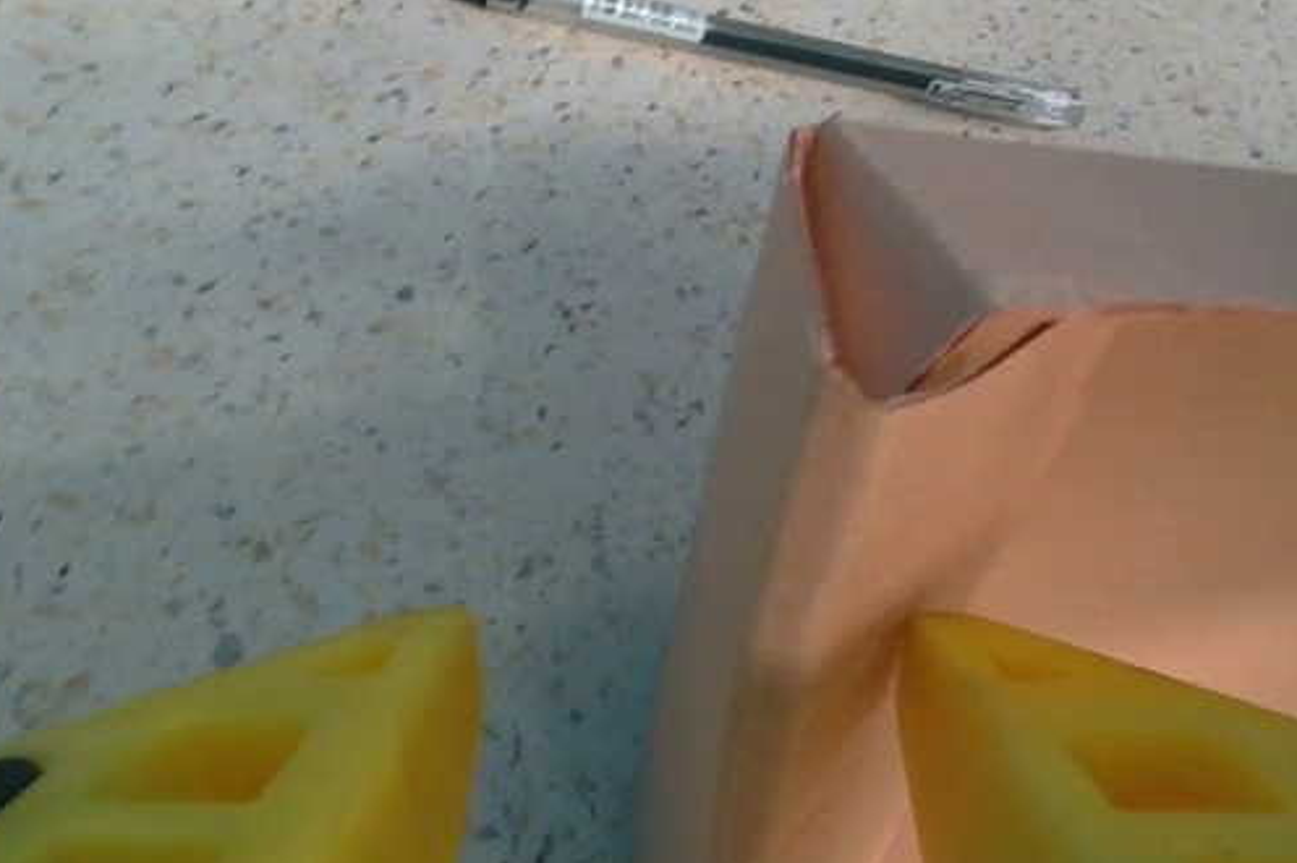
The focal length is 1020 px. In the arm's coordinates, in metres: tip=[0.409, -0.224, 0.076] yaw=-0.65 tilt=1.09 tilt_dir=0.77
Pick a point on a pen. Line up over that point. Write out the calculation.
Pen: at (968, 92)
Going straight down, the gripper lands at: (688, 662)
Error right in the image ≈ 0.078 m
Error up in the image ≈ 0.142 m
Image right, in the arm's axes = (cos(yaw), sin(yaw)) = (cos(-0.65), sin(-0.65)) = (0.796, -0.605)
Image up, in the arm's axes = (-sin(yaw), cos(yaw)) = (0.605, 0.796)
Move = error right × image right + error up × image up = 0.078 × (0.796, -0.605) + 0.142 × (0.605, 0.796) = (0.148, 0.066) m
Goal = tip + move = (0.409, -0.224) + (0.148, 0.066) = (0.557, -0.158) m
Length of the move = √(0.148² + 0.066²) = 0.162 m
Lined up already (within 0.02 m)? 0.162 ≥ 0.02, so no
